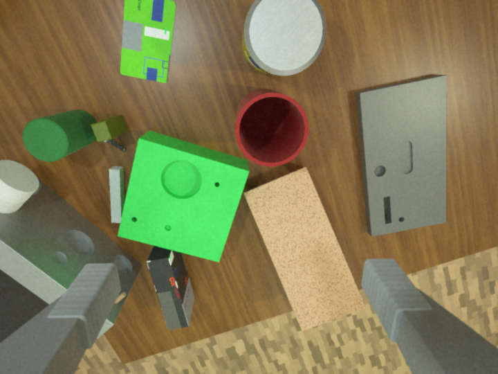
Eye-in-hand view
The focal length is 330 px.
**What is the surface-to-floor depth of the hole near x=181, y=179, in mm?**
9mm.

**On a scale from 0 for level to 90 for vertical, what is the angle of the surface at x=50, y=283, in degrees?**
1 degree.

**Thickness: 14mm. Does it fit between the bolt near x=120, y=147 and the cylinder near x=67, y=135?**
Nope.

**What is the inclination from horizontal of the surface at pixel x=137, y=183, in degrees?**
0 degrees.

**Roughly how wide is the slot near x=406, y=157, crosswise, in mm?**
14mm.

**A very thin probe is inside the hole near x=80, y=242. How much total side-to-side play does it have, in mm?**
37mm.

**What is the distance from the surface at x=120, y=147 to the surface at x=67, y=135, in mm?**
79mm.

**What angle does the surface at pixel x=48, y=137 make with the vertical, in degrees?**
90 degrees.

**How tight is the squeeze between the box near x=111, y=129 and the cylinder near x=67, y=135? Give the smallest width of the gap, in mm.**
16mm.

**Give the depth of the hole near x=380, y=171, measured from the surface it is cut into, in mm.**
7mm.

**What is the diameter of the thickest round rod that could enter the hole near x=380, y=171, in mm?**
15mm.

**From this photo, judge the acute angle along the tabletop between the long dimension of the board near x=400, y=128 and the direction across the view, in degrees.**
79 degrees.

